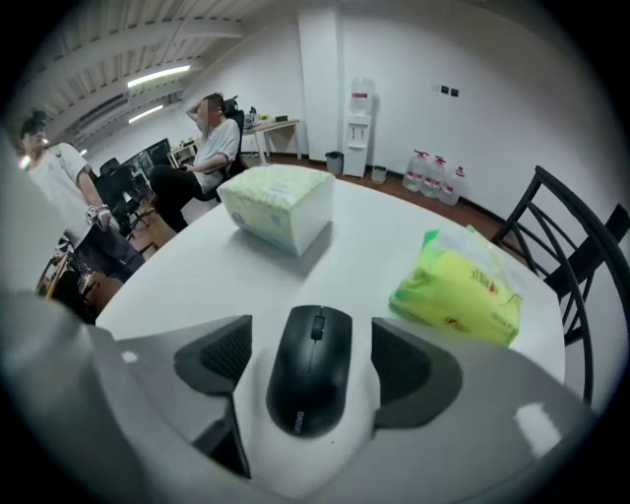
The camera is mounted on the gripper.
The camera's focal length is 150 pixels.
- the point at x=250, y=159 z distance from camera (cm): 314
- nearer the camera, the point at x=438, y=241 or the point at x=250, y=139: point at x=438, y=241
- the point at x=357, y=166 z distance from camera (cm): 192
